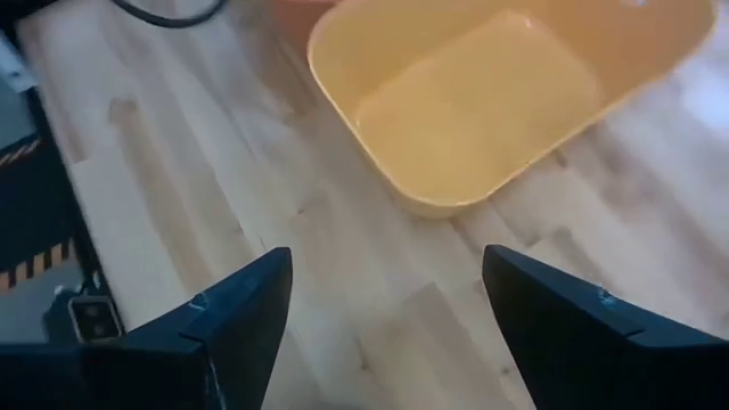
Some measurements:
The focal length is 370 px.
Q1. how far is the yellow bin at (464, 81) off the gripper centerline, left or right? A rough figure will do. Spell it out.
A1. Right: ten centimetres

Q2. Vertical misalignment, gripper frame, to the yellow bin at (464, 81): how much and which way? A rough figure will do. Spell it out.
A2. Up: four centimetres

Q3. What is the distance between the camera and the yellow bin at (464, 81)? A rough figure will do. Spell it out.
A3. Thirty-nine centimetres

